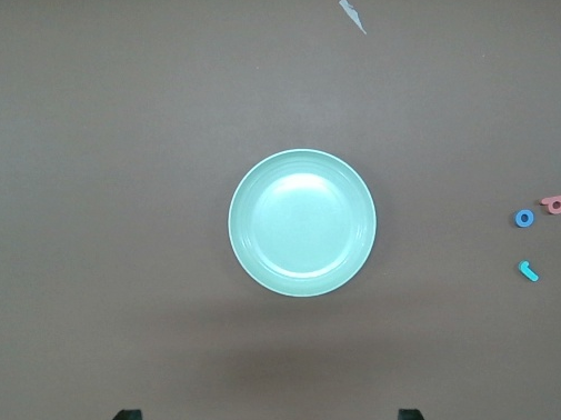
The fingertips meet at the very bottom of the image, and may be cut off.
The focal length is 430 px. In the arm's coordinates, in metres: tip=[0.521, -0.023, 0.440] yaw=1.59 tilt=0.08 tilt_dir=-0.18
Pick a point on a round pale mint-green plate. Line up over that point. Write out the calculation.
Round pale mint-green plate: pixel (301, 212)
Where the gripper would land: (296, 248)
Offset right in the picture ≈ 0.008 m
Offset up in the picture ≈ 0.050 m
Picture right, in the arm's axes = (cos(yaw), sin(yaw)) = (cos(1.59), sin(1.59)) = (-0.019, 1.000)
Picture up, in the arm's axes = (-sin(yaw), cos(yaw)) = (-1.000, -0.019)
Move = offset right × picture right + offset up × picture up = 0.008 × (-0.019, 1.000) + 0.050 × (-1.000, -0.019) = (-0.050, 0.007) m
Target = tip + move = (0.521, -0.023) + (-0.050, 0.007) = (0.471, -0.016) m
Distance to move = √((-0.050)² + 0.007²) = 0.050 m
Lined up already (within 0.02 m)? 0.050 ≥ 0.02, so no
